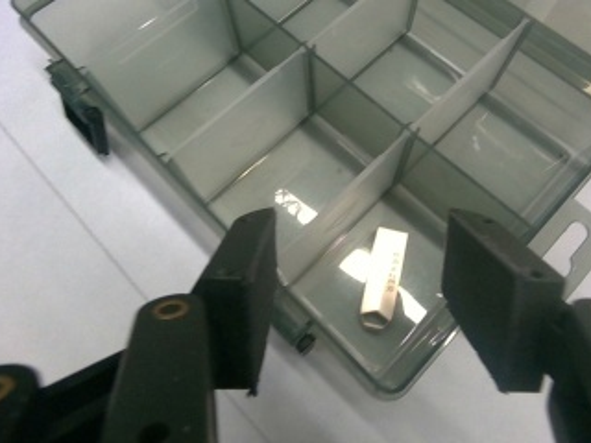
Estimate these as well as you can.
Where in the image can you see a black latch? -> column 85, row 115
If I'm looking through this camera, how far away is pixel column 237, row 322? No need to be exact. -> 71 millimeters
Find the distance between pixel column 457, row 21 and the camera. No need to be exact. -> 187 millimeters
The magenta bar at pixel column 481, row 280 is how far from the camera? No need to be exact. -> not in frame
